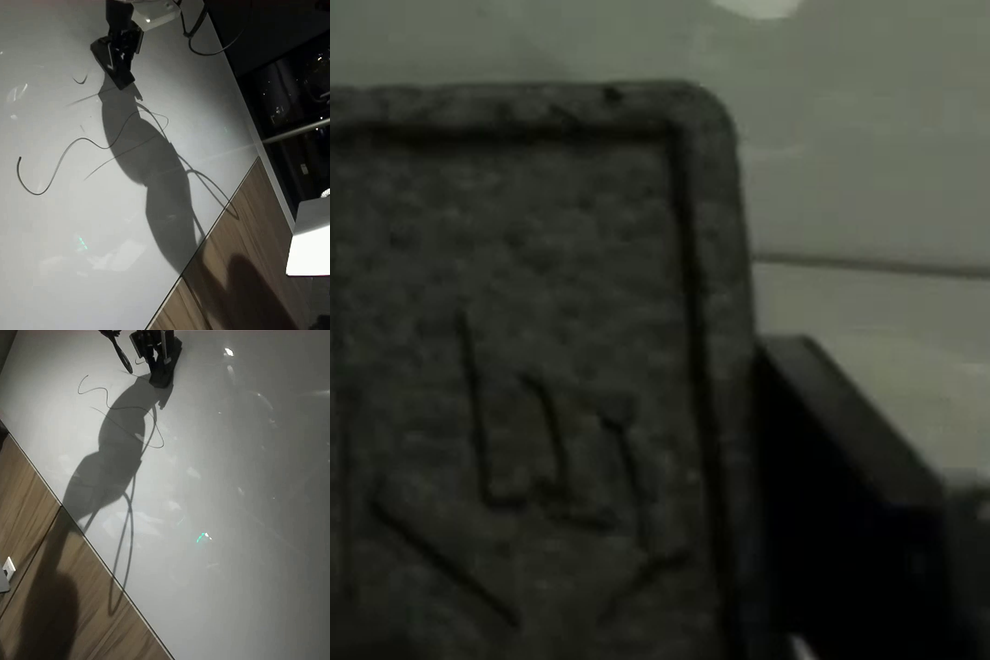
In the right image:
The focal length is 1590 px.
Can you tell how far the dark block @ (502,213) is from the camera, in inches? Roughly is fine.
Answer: Roughly 7 in
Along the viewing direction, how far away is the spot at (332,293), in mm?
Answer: Roughly 158 mm
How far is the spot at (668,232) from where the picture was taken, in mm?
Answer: Roughly 171 mm
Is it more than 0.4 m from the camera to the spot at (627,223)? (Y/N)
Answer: N
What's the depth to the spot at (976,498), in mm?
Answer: Roughly 139 mm
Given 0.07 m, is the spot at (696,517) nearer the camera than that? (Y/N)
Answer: N
